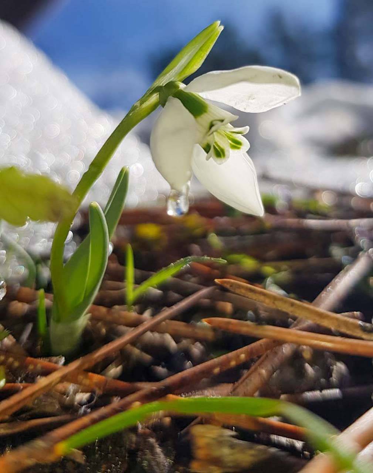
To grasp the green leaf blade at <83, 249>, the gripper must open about 0.5 cm.
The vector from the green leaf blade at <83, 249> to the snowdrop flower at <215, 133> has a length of 3.6 cm.
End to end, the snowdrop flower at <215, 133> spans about 3.2 cm.
